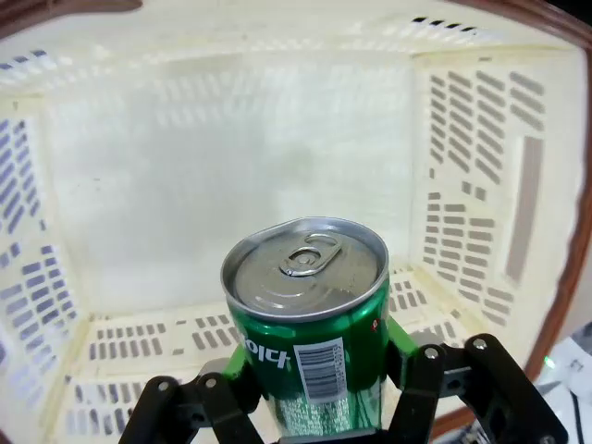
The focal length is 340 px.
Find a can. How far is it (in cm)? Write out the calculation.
Location: (305, 281)
Endpoints: (237, 327), (386, 327)
Span in the image = 386 - 237 = 149 px
Actual span: about 4.6 cm
Distance = focal length * actual span / span in the image = 340 * 4.6 / 149 = 10.5 cm
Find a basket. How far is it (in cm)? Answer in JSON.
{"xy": [171, 129], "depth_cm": 26.6}
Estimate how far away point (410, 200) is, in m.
0.337
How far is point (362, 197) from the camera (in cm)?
32.6
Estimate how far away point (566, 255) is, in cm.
15.8
